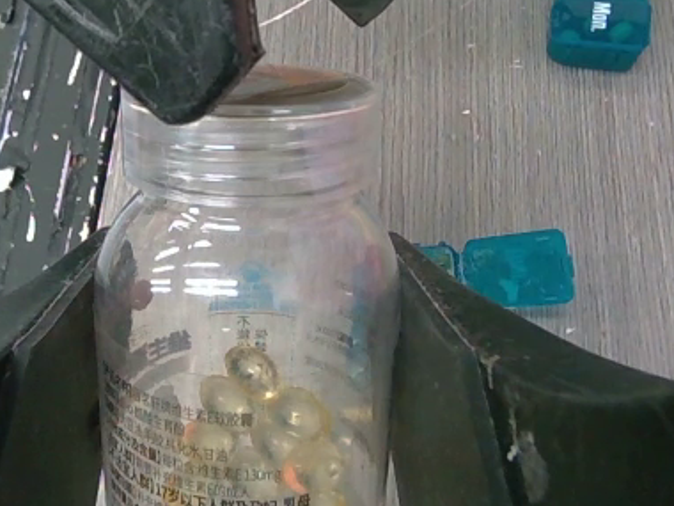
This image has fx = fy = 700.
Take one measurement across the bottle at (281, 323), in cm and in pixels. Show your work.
Actual span ≈ 4.7 cm
Opposite edges: (96, 323), (396, 323)
Apparent span = 396 - 96 = 300 px
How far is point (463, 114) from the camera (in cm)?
32.1
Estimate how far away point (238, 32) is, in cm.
7.1
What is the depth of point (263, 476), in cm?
10.2
